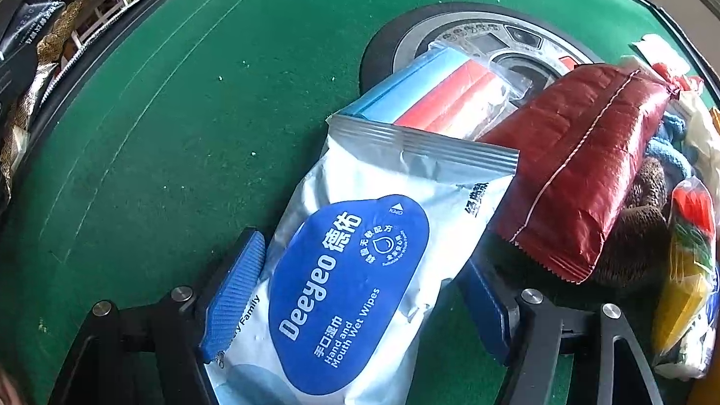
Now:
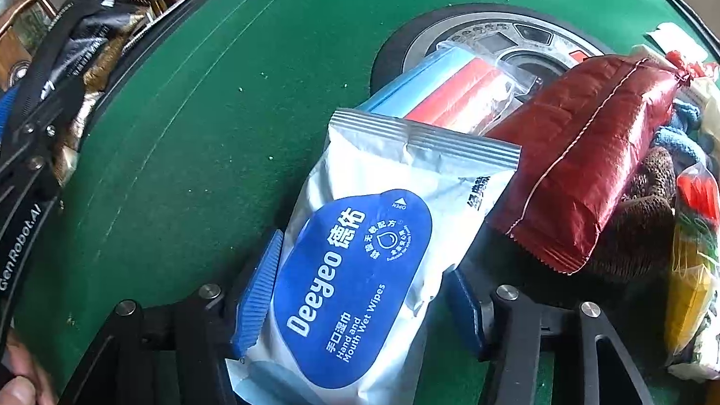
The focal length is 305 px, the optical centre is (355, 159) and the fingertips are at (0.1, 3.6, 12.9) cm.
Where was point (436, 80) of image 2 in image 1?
[430, 81]
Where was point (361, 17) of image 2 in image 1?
[349, 10]
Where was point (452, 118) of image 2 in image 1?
[447, 122]
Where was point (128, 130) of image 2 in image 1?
[99, 120]
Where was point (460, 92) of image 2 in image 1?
[455, 95]
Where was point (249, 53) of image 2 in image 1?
[228, 41]
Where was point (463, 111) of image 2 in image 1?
[458, 115]
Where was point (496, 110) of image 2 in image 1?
[492, 114]
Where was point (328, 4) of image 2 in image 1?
out of view
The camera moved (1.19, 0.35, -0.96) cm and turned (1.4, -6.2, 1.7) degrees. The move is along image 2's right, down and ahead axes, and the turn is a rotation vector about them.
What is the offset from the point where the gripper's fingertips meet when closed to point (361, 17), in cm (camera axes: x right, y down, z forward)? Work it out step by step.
In image 1: (349, 10)
Lens distortion: too large to triangulate
Estimated depth ≈ 26.2 cm
Right of the camera ≈ 0.6 cm
Down from the camera ≈ -13.2 cm
Offset = (right, down, depth) − fingertips = (0.6, -13.2, 26.2) − (0.1, 3.6, 12.9) = (0.5, -16.8, 13.3) cm
Between the fingers? no
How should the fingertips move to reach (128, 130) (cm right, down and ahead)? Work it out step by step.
In image 1: (99, 120)
Lens distortion: too large to triangulate
Estimated depth ≈ 22.2 cm
Right of the camera ≈ -20.9 cm
Down from the camera ≈ -2.7 cm
Offset = (right, down, depth) − fingertips = (-20.9, -2.7, 22.2) − (0.1, 3.6, 12.9) = (-21.0, -6.3, 9.3) cm
Between the fingers? no
